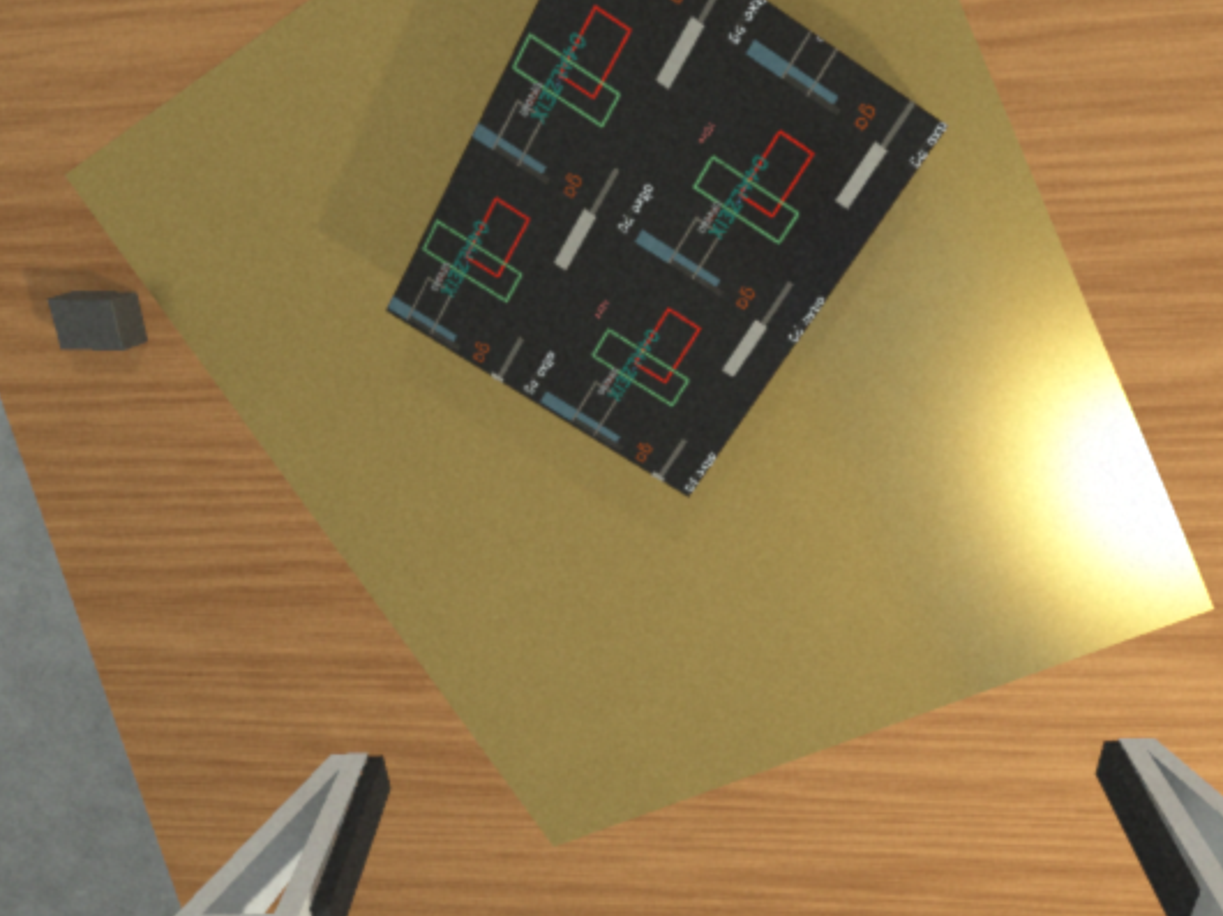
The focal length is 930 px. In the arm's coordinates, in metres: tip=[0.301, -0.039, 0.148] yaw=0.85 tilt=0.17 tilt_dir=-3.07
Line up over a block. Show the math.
Block: at (98, 319)
Spot straight below the gripper: (785, 319)
Offset right in the image: about -0.242 m
Offset up in the image: about -0.008 m
Image right, in the arm's axes = (cos(yaw), sin(yaw)) = (cos(0.85), sin(0.85)) = (0.660, 0.751)
Image up, in the arm's axes = (-sin(yaw), cos(yaw)) = (-0.751, 0.660)
Move = offset right * image right + offset up * image up = -0.242 * (0.660, 0.751) + (-0.008) * (-0.751, 0.660) = (-0.154, -0.187) m
Goal = tip + move = (0.301, -0.039) + (-0.154, -0.187) = (0.147, -0.226) m
Distance to move = sqrt((-0.154)^2 + (-0.187)^2) = 0.242 m
Lined up to begin with (within 0.02 m)? 0.242 >= 0.02, so no
